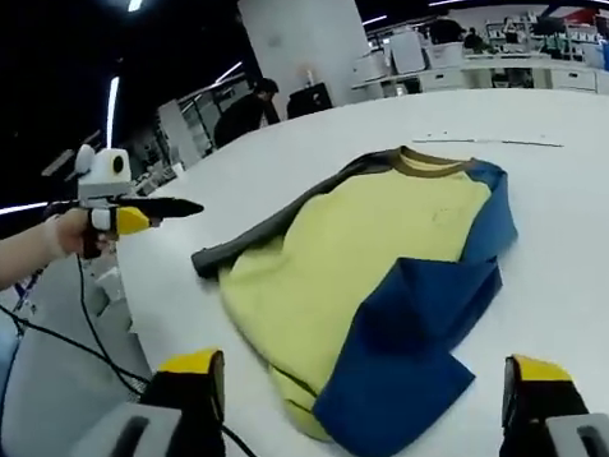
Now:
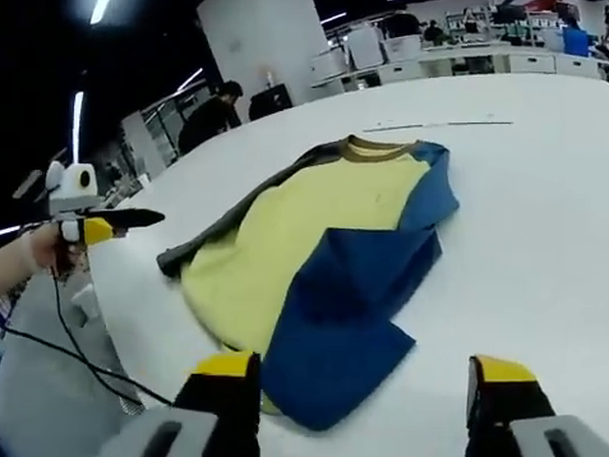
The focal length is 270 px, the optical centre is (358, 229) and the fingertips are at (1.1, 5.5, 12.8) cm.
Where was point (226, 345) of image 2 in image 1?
[273, 365]
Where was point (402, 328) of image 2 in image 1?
[463, 362]
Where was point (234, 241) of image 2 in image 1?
[280, 249]
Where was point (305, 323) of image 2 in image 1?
[368, 354]
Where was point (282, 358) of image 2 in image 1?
[343, 388]
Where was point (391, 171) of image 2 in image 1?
[447, 190]
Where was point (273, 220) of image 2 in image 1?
[323, 230]
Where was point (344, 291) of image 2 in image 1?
[409, 324]
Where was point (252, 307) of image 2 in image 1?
[303, 325]
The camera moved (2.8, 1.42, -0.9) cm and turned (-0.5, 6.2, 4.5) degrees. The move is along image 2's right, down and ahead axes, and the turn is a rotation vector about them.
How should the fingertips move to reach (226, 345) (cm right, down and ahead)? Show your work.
In image 1: (273, 365)
Lens distortion: large, but it has little effect on this depth
With the camera's turn undone = (273, 365) rotated by (0.5, -6.2, -4.5) degrees = (252, 375)
Disparity in y = 375 - 345 = 30 px
Pixels from centre = 375 - 229 = 146 px
Depth = (focal length · move down - pixels from centre · move ahead) / disparity = (270 · 1.42 - 146 · (-0.9)) / 30 = (383.4 - (-131.4)) / 30 = 514.8 / 30 = 17.2 cm
Right of the camera ≈ -9.9 cm
Down from the camera ≈ 8.8 cm
From the fingertips = (right, down, depth) - fingertips = (-9.9, 8.8, 17.2) - (1.1, 5.5, 12.8) = (-11.0, 3.3, 4.4) cm
Is that point where the fingertips would close? no
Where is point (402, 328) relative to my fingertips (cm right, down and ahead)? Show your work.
In image 1: (463, 362)
Lens distortion: too large to triangulate
Estimated depth ≈ 16.5 cm
Right of the camera ≈ 2.9 cm
Down from the camera ≈ 6.4 cm
From the fingertips = (right, down, depth) - fingertips = (2.9, 6.4, 16.5) - (1.1, 5.5, 12.8) = (1.8, 0.9, 3.7) cm
Is that point where the fingertips would close? no
